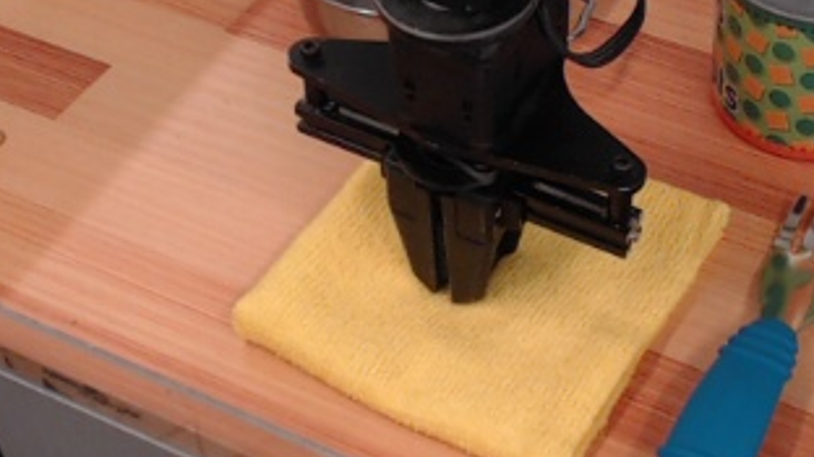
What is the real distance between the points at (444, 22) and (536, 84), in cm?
5.3
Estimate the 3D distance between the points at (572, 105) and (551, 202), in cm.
2.6
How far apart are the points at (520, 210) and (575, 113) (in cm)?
3.1
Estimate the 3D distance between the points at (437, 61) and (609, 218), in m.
0.062
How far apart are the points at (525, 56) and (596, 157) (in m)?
0.031
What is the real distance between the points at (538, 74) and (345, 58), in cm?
5.4
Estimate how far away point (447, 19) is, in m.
0.370
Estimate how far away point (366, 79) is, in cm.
42.2
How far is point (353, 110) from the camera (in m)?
0.439
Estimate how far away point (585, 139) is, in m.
0.407
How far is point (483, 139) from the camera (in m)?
0.400
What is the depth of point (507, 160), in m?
0.402
